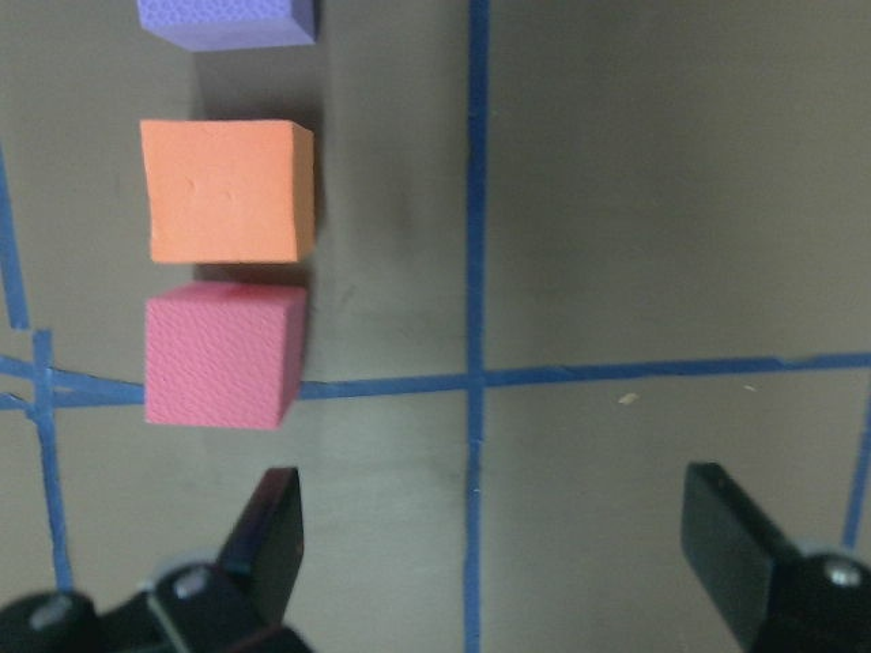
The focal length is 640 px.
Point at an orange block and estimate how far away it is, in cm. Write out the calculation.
Location: (232, 182)
Edge pixels: (149, 191), (312, 191)
Apparent span = 312 - 149 = 163 px
Real span: about 6.8 cm
Distance from the camera = focal length * real span / apparent span = 640 * 6.8 / 163 = 26.7 cm
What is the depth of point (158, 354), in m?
0.274
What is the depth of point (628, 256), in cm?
34.1
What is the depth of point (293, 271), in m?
0.330
